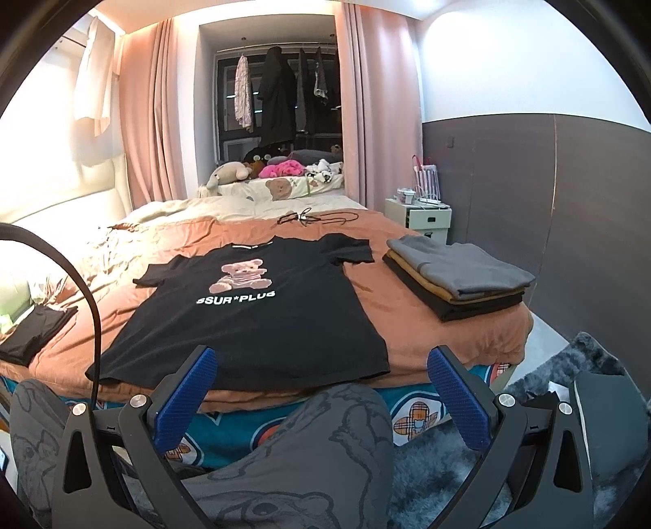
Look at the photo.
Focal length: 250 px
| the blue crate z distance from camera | no blue crate in this image |
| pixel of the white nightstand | [423, 214] |
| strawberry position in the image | can't see any strawberry |
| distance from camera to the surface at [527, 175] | 106 cm |
